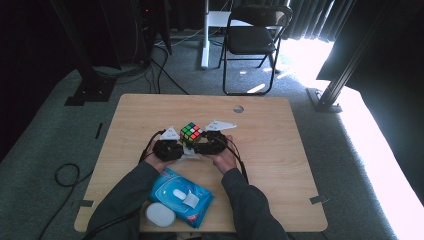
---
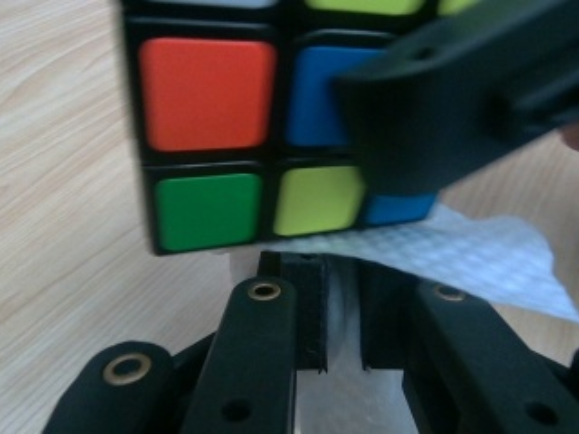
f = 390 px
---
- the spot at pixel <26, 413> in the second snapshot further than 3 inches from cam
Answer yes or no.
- yes
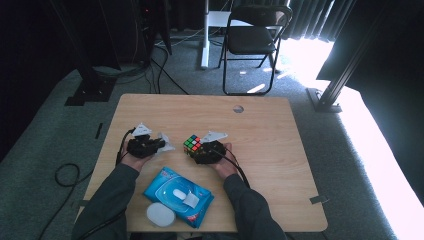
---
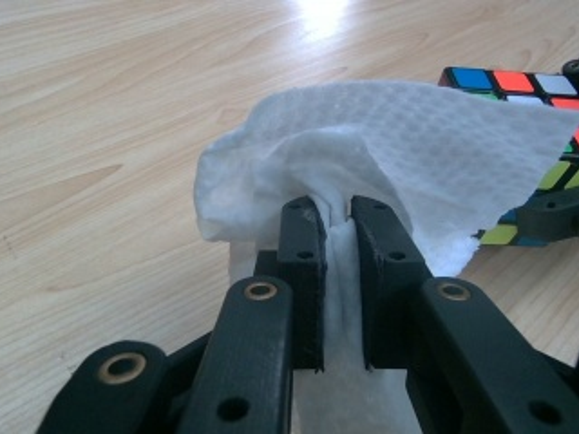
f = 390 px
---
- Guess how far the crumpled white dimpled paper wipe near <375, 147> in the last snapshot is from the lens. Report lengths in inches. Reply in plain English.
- The crumpled white dimpled paper wipe near <375, 147> in the last snapshot sits 3.9 inches from the camera.
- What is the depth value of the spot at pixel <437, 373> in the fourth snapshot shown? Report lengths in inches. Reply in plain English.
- The spot at pixel <437, 373> in the fourth snapshot shown appears at a camera distance of 2.6 inches.
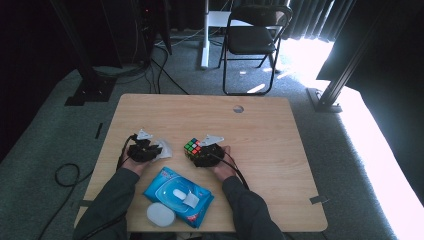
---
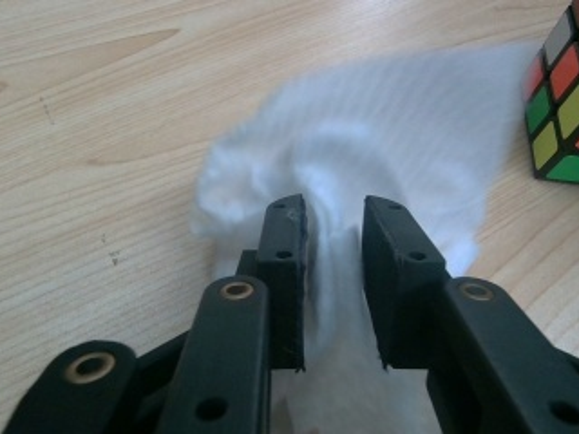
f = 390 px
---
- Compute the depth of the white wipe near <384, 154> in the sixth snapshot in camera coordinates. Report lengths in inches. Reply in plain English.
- The white wipe near <384, 154> in the sixth snapshot appears at a camera distance of 5.8 inches.
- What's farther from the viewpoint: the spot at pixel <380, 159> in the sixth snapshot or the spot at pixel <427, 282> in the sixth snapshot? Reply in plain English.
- Of the spot at pixel <380, 159> in the sixth snapshot and the spot at pixel <427, 282> in the sixth snapshot, the more distant from the viewpoint is the spot at pixel <380, 159> in the sixth snapshot.
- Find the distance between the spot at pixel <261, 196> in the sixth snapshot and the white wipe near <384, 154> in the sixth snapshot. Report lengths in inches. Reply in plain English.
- Taking depth into account, the spot at pixel <261, 196> in the sixth snapshot and the white wipe near <384, 154> in the sixth snapshot are 2.1 inches apart.
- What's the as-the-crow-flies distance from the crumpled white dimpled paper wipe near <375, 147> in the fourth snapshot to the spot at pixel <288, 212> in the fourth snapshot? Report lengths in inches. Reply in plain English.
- In the real scene, the crumpled white dimpled paper wipe near <375, 147> in the fourth snapshot and the spot at pixel <288, 212> in the fourth snapshot are separated by 1.1 inches, point to point.
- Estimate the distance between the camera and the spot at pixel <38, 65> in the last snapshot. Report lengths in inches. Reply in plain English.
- The picture puts the spot at pixel <38, 65> in the last snapshot at a depth of 6.3 inches.
